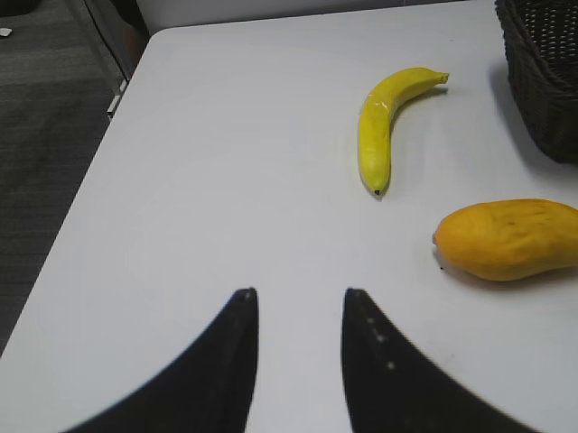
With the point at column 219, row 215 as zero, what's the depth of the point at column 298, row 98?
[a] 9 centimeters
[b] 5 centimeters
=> a
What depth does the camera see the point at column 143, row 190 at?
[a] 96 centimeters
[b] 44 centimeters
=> b
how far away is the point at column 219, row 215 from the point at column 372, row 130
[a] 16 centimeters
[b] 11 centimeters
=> a
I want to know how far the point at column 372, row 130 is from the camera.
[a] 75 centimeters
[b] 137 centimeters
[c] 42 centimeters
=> c
